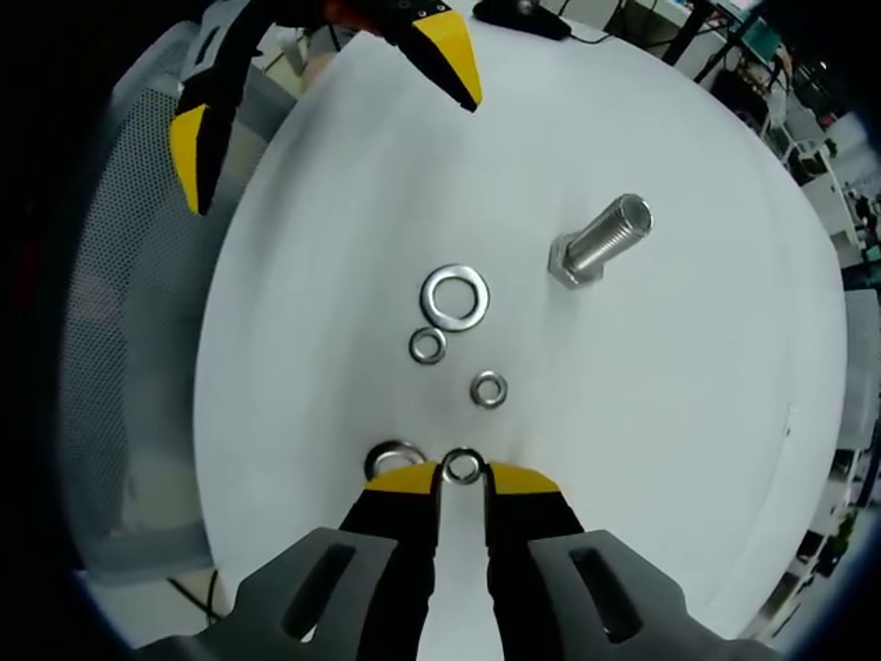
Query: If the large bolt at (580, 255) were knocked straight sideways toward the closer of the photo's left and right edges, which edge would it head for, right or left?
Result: right
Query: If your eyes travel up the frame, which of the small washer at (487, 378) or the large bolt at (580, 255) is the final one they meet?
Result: the large bolt
